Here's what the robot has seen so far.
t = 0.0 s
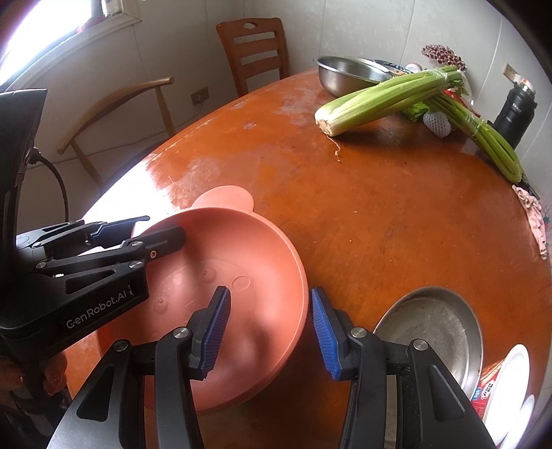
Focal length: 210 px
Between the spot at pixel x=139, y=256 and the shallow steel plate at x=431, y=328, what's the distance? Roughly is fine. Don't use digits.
twenty-three centimetres

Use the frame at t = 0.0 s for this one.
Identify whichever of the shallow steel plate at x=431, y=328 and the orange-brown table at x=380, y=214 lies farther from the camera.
the orange-brown table

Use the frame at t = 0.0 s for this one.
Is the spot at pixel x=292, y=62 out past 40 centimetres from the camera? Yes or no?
yes

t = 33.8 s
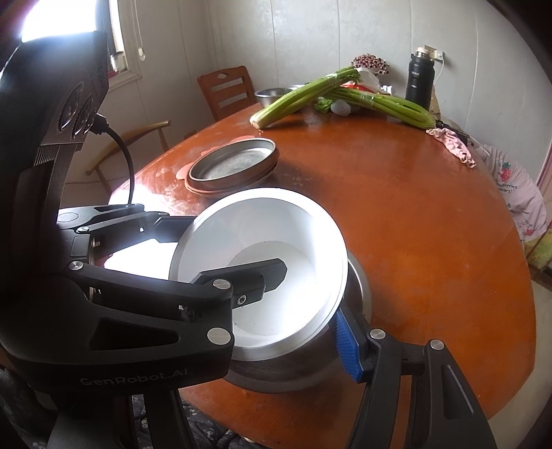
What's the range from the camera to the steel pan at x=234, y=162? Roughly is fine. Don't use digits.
thirty-four centimetres

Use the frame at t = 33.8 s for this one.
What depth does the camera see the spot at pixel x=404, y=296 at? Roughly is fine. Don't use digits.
nineteen centimetres

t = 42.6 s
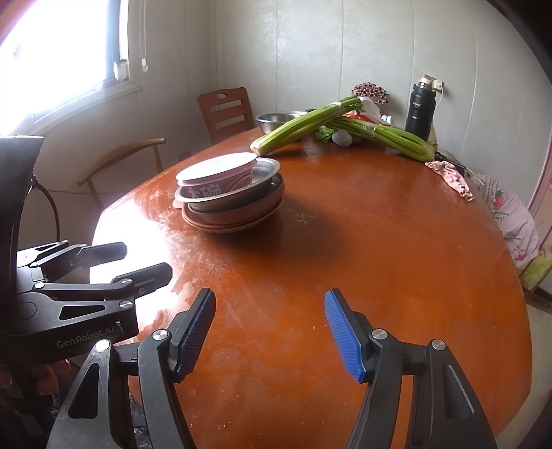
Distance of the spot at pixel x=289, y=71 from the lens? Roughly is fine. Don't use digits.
one hundred one centimetres

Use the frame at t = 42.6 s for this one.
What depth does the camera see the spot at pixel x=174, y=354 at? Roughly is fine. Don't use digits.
seven centimetres

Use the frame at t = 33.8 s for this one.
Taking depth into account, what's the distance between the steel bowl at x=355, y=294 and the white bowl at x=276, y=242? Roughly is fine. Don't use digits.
seven centimetres

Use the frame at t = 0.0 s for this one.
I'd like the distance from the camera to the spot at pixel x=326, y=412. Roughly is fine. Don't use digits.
eleven centimetres

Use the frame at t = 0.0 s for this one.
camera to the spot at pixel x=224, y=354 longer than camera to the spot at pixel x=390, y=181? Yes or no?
no

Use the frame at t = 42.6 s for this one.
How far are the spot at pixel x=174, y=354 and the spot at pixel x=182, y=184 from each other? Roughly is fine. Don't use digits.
twenty-one centimetres

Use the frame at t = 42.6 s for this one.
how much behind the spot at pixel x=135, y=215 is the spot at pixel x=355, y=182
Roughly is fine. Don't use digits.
eight centimetres

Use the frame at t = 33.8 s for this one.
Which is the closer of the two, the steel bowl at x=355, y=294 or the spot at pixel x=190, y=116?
the steel bowl at x=355, y=294

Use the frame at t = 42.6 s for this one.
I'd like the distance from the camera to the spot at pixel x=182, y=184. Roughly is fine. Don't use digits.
twenty-four centimetres

